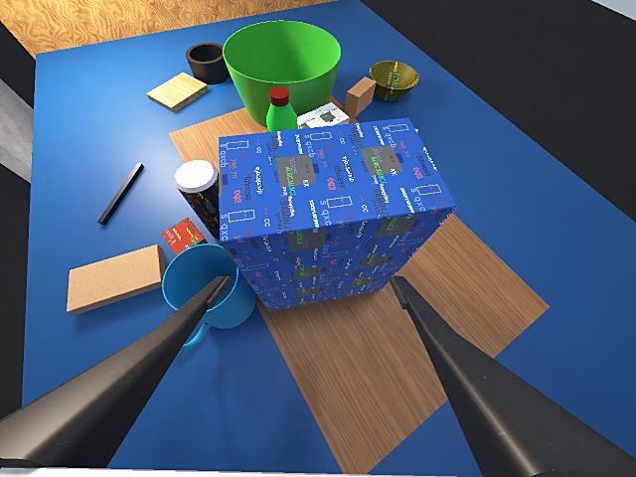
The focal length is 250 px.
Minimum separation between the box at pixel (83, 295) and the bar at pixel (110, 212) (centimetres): 8.0 cm
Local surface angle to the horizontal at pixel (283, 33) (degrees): 82°
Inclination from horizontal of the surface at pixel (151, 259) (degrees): 0°
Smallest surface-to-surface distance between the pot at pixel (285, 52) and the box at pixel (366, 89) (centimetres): 3.1 cm
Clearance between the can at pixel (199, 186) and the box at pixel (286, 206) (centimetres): 5.1 cm
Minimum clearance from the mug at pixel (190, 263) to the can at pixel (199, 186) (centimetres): 6.0 cm
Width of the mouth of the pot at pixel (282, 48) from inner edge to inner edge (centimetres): 22.6 cm
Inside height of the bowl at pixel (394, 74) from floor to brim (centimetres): 4.1 cm
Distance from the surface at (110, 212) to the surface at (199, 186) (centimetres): 25.0 cm
